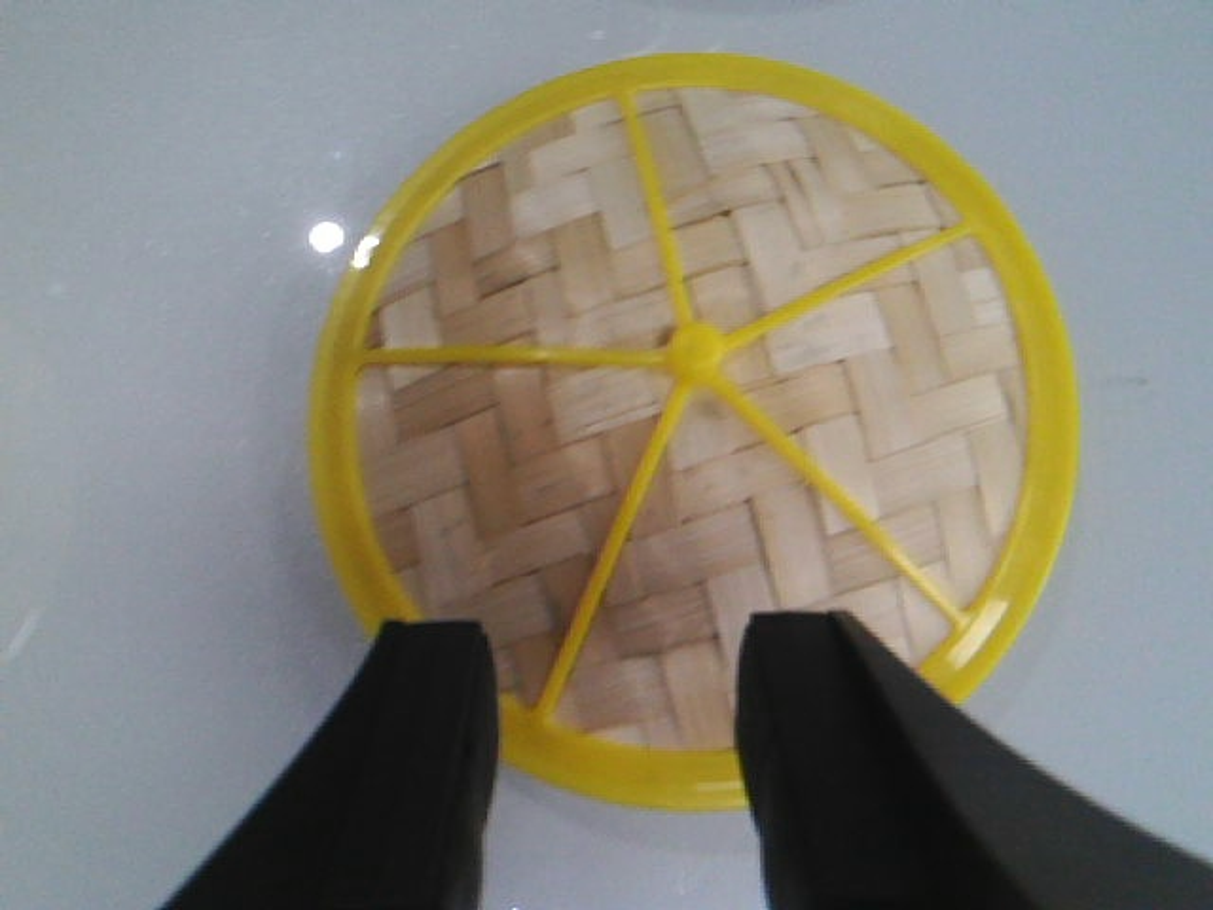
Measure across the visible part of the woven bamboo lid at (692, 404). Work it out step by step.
Physical span ~ 20.2 cm
Endpoints: (357, 442), (1067, 363)
Span in the image = sqrt((1067 - 357)**2 + (442 - 363)**2) = 714 px
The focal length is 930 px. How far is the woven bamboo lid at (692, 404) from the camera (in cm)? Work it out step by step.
Distance from the camera = focal length * physical span / span in the image = 930 * 20.2 / 714 = 26.3 cm
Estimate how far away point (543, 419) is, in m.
0.25
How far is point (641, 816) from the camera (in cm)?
25.7
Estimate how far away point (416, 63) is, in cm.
32.2
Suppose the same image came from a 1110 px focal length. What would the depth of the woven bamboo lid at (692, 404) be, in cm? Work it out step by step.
Distance from the camera = focal length * physical span / span in the image = 1110 * 20.2 / 714 = 31.4 cm
